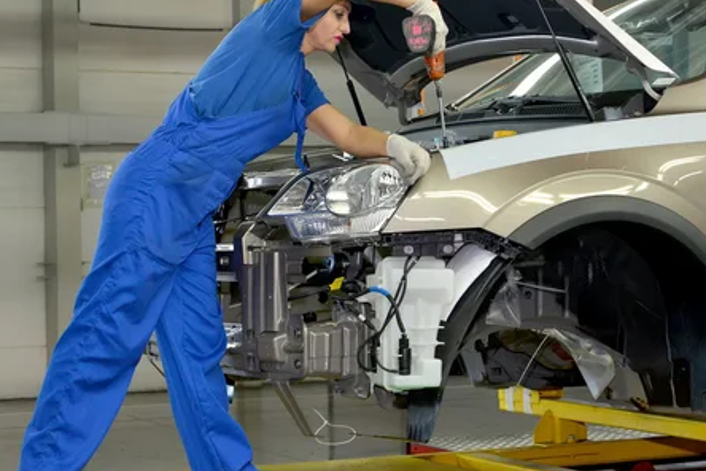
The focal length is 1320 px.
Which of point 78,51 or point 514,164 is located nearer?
point 514,164

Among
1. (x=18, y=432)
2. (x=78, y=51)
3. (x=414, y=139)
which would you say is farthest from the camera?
(x=78, y=51)

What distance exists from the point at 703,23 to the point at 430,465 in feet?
5.98

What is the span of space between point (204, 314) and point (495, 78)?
2138 millimetres

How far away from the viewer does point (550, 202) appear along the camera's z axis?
377 centimetres

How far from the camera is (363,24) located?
4644mm

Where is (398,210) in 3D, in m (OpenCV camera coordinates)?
(0.12, -0.07, 3.63)

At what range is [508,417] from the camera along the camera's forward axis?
30.3 feet

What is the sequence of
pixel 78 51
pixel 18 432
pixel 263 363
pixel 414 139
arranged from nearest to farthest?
pixel 263 363 < pixel 414 139 < pixel 18 432 < pixel 78 51

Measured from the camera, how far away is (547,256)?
4230 mm

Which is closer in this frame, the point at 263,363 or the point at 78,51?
the point at 263,363

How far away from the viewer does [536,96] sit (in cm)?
462

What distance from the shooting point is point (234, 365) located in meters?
3.87

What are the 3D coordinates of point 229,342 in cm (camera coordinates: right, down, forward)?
(-36, 32, 388)

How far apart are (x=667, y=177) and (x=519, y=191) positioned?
507 mm

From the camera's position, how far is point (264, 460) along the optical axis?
741cm

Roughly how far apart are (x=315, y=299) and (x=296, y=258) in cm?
13

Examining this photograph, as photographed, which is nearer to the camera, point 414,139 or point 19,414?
point 414,139

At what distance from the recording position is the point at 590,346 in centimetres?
438

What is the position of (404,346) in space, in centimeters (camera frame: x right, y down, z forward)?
(14, 30, 361)

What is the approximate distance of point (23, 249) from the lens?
416 inches

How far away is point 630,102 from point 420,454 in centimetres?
168

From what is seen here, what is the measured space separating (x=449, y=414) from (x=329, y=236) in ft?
19.3
